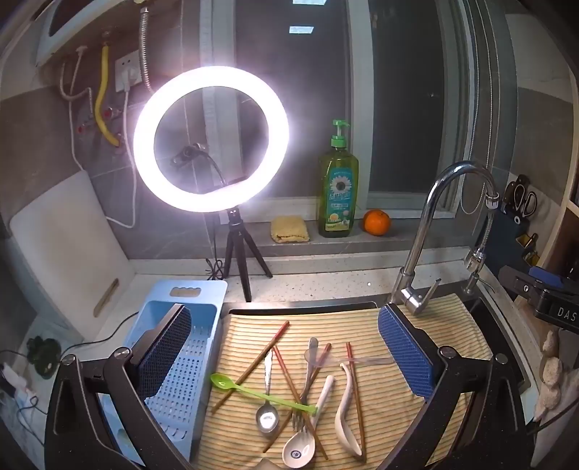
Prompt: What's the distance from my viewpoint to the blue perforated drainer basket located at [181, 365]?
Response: about 345 millimetres

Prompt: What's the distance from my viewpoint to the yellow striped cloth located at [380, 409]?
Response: about 244 millimetres

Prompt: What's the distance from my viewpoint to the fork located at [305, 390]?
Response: about 288 millimetres

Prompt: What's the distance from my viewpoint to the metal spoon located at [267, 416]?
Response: about 248 millimetres

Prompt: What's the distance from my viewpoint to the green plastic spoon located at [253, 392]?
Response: about 280 millimetres

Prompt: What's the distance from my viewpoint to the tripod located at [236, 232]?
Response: about 456 millimetres

